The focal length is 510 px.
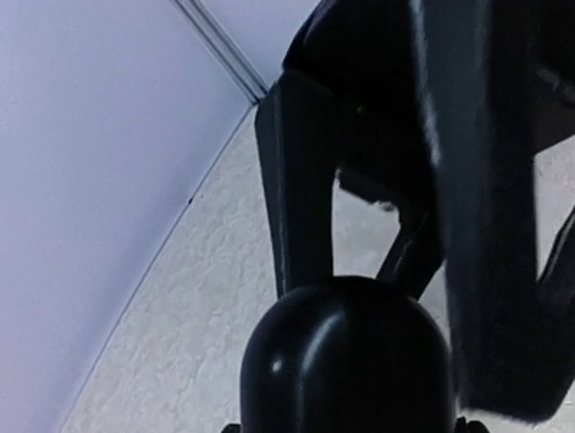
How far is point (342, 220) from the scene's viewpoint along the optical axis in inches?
20.74

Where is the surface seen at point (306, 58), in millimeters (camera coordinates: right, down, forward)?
(4, -40, 125)

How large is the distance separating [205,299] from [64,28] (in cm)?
44.7

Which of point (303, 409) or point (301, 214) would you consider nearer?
point (303, 409)

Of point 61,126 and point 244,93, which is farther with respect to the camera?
point 244,93

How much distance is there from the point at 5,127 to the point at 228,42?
42.1 centimetres

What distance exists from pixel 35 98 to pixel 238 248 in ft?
1.17

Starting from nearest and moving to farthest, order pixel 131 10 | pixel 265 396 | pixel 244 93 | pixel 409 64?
pixel 265 396, pixel 409 64, pixel 131 10, pixel 244 93

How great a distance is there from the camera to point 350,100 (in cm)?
13.0

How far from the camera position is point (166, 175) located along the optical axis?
79.5cm

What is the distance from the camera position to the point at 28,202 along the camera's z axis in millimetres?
633

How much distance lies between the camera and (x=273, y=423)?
7.8 cm

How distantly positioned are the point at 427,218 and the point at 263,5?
2.397 feet

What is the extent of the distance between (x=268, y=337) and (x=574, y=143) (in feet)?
1.34

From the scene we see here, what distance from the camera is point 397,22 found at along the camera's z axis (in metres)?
0.10

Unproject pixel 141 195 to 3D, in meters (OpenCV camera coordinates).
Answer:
(-0.224, -0.031, 0.761)

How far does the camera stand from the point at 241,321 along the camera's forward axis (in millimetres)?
517

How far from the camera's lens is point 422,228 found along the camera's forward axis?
0.13 meters

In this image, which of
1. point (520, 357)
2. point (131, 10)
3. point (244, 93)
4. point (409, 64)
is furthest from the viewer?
point (244, 93)

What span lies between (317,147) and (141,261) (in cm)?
67.9

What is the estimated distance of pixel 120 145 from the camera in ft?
2.42

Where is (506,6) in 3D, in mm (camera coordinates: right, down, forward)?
(28, -27, 58)

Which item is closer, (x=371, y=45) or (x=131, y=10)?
(x=371, y=45)
